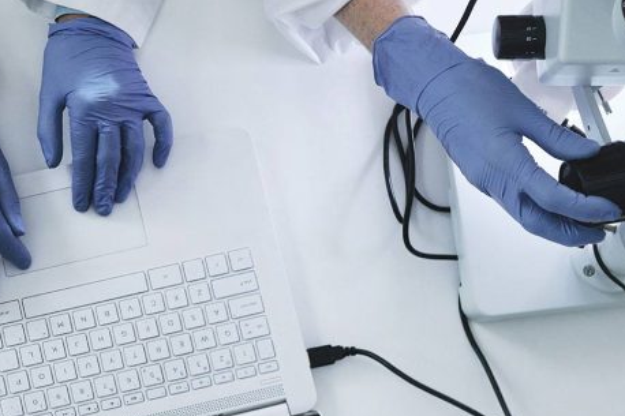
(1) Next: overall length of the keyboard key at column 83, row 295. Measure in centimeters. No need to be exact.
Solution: The longest side of the keyboard key at column 83, row 295 is approximately 9 cm.
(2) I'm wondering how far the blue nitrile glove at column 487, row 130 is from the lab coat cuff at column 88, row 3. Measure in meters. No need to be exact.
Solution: Measured point to point, the lab coat cuff at column 88, row 3 and the blue nitrile glove at column 487, row 130 are 0.32 m apart.
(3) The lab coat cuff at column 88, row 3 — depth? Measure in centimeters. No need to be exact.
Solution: From the lens, the lab coat cuff at column 88, row 3 is about 78 cm away.
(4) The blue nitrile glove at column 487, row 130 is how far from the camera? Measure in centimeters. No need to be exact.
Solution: From where the picture was taken, the blue nitrile glove at column 487, row 130 is about 72 cm away.
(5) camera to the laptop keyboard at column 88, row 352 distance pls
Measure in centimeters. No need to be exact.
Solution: The z-distance from the camera to the laptop keyboard at column 88, row 352 is 71 cm.
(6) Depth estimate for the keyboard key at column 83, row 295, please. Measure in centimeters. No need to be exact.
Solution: Looking through the camera, the keyboard key at column 83, row 295 is about 72 cm away.
